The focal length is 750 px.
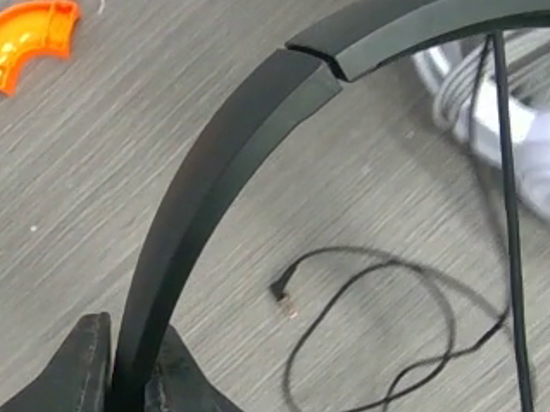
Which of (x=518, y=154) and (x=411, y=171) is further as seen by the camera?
(x=411, y=171)

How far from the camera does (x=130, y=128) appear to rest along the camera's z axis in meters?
0.47

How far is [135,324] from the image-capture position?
10.9cm

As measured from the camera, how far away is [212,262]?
46.1cm

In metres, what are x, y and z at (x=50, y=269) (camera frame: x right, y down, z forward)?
(-0.142, 0.040, 0.457)

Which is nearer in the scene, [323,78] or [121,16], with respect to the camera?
[323,78]

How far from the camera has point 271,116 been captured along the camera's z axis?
10.7 centimetres

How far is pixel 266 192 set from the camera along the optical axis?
0.47 m

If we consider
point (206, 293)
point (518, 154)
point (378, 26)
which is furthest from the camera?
point (206, 293)

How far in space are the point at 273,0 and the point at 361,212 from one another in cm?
14.6

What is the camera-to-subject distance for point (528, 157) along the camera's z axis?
1.370ft

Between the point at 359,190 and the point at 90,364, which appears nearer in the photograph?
the point at 90,364

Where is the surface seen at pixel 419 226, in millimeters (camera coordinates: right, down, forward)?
(84, 13, 470)

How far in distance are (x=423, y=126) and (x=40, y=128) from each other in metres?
0.24

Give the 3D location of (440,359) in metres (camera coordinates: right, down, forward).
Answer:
(0.094, 0.091, 0.459)

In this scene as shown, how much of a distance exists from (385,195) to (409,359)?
0.324ft

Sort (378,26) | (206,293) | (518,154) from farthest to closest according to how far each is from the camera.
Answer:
(206,293), (518,154), (378,26)

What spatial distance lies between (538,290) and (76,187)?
0.933 feet

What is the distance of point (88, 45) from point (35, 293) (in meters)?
0.17

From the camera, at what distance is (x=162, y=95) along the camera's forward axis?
0.48m

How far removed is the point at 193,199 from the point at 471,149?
0.39 metres

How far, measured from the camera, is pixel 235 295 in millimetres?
459

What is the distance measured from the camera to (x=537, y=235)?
47.2cm
